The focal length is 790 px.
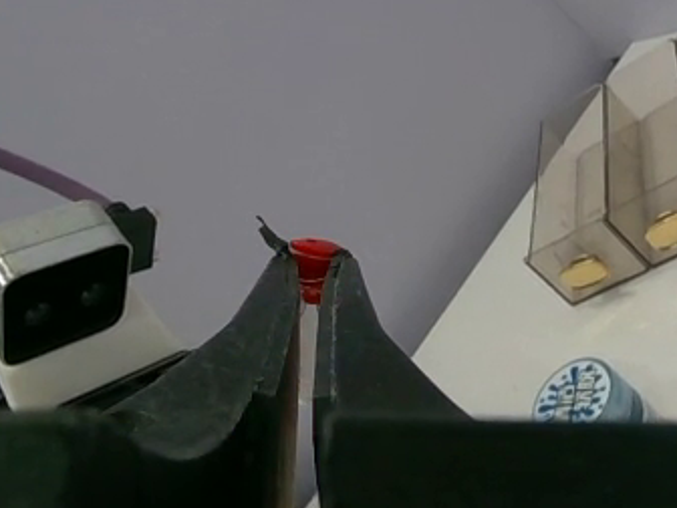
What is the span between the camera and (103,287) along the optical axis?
0.819ft

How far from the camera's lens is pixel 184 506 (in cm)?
4.8

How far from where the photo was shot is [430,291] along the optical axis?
2.922 ft

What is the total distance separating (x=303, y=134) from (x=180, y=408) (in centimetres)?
75.3

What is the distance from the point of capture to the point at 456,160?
89.7 cm

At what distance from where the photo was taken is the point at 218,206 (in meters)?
0.79

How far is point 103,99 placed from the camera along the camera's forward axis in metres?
0.74

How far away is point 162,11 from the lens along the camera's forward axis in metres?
0.75

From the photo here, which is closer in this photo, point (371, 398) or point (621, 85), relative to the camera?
point (371, 398)

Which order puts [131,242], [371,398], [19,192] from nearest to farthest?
[371,398]
[131,242]
[19,192]

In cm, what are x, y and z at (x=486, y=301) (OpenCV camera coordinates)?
(14.9, 4.6, 80.2)

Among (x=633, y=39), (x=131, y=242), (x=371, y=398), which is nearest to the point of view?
(x=371, y=398)

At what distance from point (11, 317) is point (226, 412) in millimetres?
176

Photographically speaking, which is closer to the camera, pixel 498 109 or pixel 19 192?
pixel 19 192

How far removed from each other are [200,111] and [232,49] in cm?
7.2

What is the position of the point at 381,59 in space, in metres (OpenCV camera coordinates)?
(0.048, -0.214, 0.853)

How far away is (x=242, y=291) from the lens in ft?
2.64

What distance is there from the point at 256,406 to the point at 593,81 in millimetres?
976

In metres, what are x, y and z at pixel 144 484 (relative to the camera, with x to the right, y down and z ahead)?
(-0.010, 0.012, 0.043)

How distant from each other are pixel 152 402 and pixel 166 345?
7.52 inches

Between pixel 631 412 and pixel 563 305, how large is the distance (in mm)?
216

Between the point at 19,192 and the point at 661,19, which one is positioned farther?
the point at 661,19

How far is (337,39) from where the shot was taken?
0.83 m
